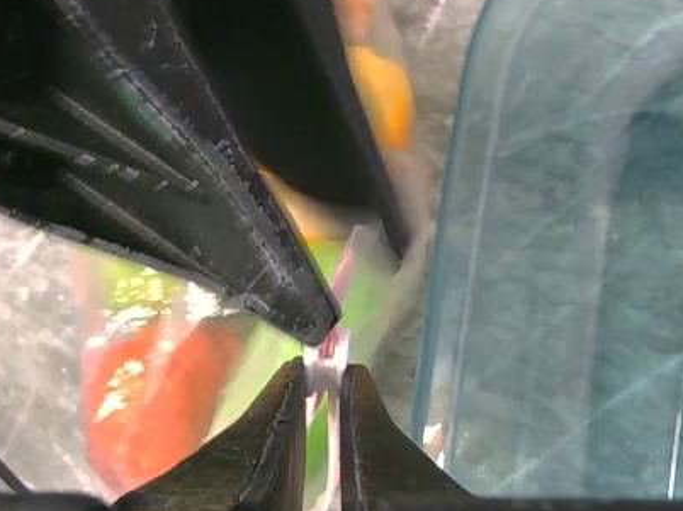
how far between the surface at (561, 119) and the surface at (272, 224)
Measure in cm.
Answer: Roughly 19.7 cm.
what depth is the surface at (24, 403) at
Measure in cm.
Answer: Roughly 41.8 cm.
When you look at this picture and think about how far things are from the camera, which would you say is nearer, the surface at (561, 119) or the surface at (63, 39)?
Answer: The surface at (63, 39).
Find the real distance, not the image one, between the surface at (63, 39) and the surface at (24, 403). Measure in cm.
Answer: Roughly 35.9 cm.
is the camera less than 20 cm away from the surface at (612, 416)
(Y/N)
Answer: N.
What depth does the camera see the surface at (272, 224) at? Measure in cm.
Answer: Roughly 12.2 cm.
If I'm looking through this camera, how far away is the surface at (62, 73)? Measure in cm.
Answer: Roughly 12.7 cm.
